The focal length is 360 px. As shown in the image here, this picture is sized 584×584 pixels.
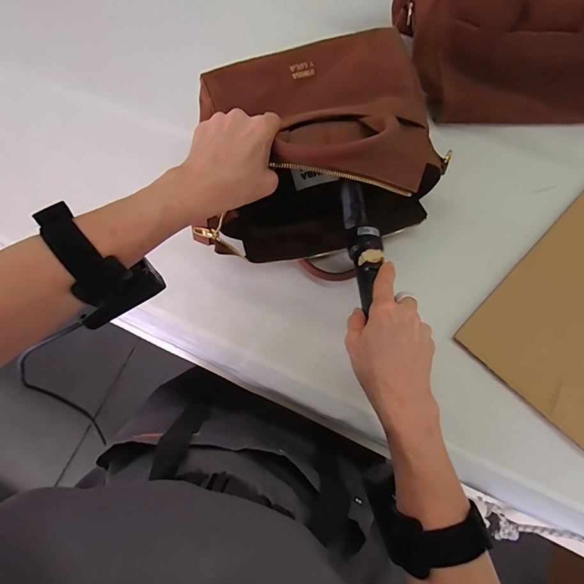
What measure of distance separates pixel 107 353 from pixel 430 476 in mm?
1177

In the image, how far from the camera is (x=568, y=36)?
0.431 meters

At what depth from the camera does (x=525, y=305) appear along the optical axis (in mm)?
440

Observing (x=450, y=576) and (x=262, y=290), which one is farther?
(x=262, y=290)

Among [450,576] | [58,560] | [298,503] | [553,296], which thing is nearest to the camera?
[58,560]

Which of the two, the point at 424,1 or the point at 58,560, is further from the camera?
the point at 424,1

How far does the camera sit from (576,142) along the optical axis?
48.9 cm

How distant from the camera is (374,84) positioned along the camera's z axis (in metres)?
0.417

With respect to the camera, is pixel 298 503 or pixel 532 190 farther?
pixel 532 190

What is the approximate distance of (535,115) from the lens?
499 millimetres

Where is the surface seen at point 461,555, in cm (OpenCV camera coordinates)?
(11.1, 17.3, 23.6)

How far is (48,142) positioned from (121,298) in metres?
1.000

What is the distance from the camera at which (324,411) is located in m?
0.418

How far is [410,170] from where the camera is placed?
38.2cm

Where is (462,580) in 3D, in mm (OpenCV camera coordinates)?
(110, 185, 231)

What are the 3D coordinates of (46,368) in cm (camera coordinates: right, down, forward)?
(-70.9, 22.1, 103.9)

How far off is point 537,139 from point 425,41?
0.204 meters

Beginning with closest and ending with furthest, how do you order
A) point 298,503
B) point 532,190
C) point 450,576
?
point 450,576 → point 298,503 → point 532,190

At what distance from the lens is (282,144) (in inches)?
11.90

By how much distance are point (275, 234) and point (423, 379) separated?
0.260m

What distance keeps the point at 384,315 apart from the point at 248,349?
19.9cm

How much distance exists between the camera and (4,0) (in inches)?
30.49

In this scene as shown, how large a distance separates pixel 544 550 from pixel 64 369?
1.547 m
